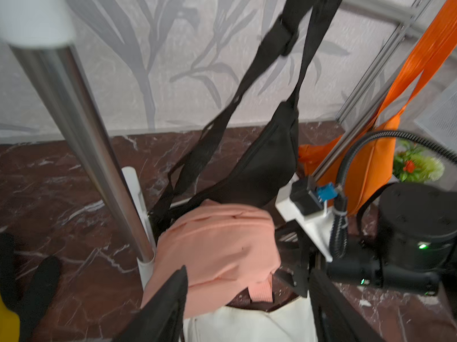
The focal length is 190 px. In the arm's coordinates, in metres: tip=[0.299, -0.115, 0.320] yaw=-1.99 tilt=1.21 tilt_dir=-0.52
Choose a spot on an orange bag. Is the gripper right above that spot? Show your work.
Orange bag: pixel (370, 171)
Where the gripper would land: (200, 330)
Offset right in the image: about 0.253 m
Offset up in the image: about 0.203 m
Image right, in the arm's axes = (cos(yaw), sin(yaw)) = (cos(-1.99), sin(-1.99)) = (-0.407, -0.913)
Image up, in the arm's axes = (-sin(yaw), cos(yaw)) = (0.913, -0.407)
Move = offset right * image right + offset up * image up = 0.253 * (-0.407, -0.913) + 0.203 * (0.913, -0.407) = (0.082, -0.314) m
Target = tip + move = (0.299, -0.115) + (0.082, -0.314) = (0.381, -0.429) m
Length of the move = sqrt(0.082^2 + (-0.314)^2) = 0.325 m
Lined up (within 0.02 m)? 0.325 >= 0.02, so no
